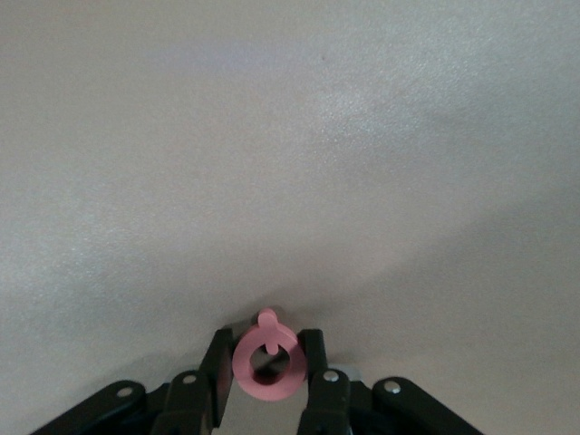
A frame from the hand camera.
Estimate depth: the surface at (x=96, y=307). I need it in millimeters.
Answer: about 156 millimeters
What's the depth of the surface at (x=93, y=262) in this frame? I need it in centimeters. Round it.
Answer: about 16 centimeters
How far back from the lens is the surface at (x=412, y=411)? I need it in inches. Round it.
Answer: about 4 inches
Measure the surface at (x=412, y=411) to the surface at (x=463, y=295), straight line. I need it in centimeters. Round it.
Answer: about 8 centimeters
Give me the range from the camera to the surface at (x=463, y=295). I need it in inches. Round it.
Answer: about 6 inches
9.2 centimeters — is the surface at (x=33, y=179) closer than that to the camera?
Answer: no
